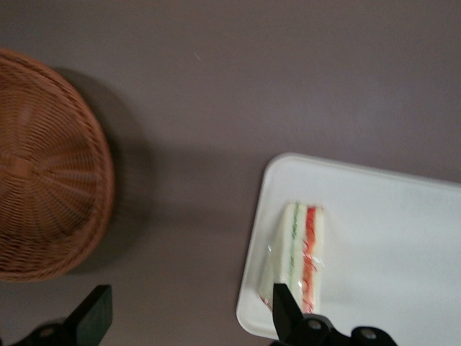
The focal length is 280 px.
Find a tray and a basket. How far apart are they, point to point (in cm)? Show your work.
Tray: at (391, 274), depth ≈ 38.0 cm
Basket: at (56, 169), depth ≈ 38.2 cm
Gap in the image plane ≈ 48.1 cm
Depth gap = 38.2 - 38.0 = 0.2 cm
Total distance = √(gap in the image plane² + depth gap²) = √(48.1² + 0.2²) = 48.1 cm
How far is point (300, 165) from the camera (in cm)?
36.6
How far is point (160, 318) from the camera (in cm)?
42.0
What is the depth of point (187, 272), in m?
0.405
